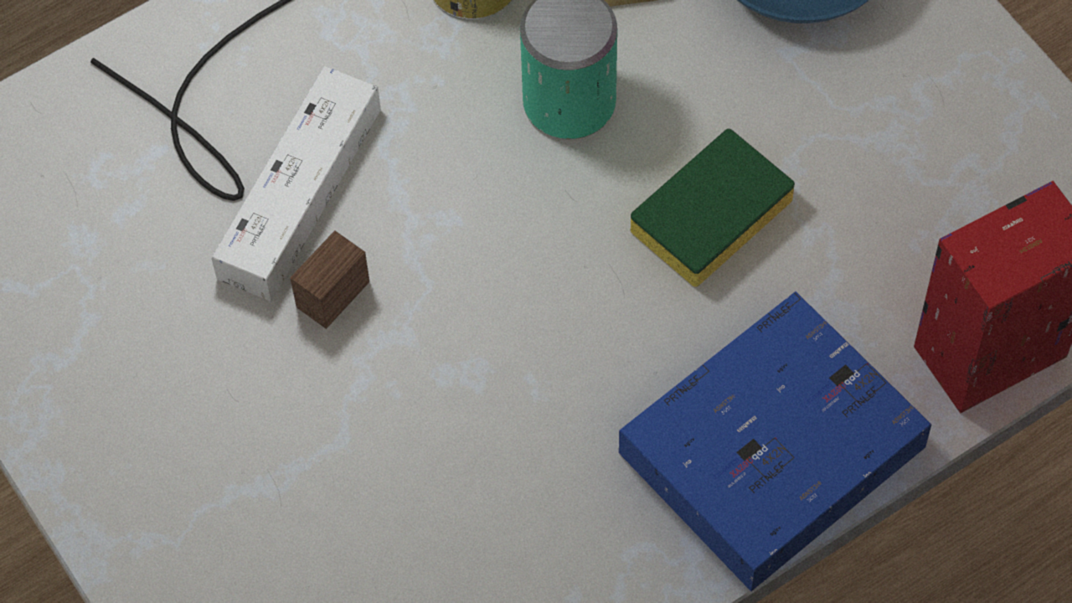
The block located at x=330, y=279 is how far from the camera?
A) 739 centimeters B) 203 centimeters C) 1413 centimeters D) 387 centimeters
=> B
How far is the box located at x=1000, y=298 from where the picture was taken?
A) 88 centimeters B) 187 centimeters C) 41 centimeters D) 19 centimeters
=> B
Find the depth of the can located at x=569, y=66.
A) 126 centimeters B) 204 centimeters
=> B
Farther one, pixel x=122, y=319 or pixel x=919, y=505?
A) pixel x=919, y=505 B) pixel x=122, y=319
=> A
Depth to pixel x=904, y=562, please.
A) 288 centimeters B) 161 centimeters
=> A
What's the spatial distance between the box located at x=1000, y=298 and the block located at x=330, y=279?
A) 27 centimeters B) 50 centimeters
=> B
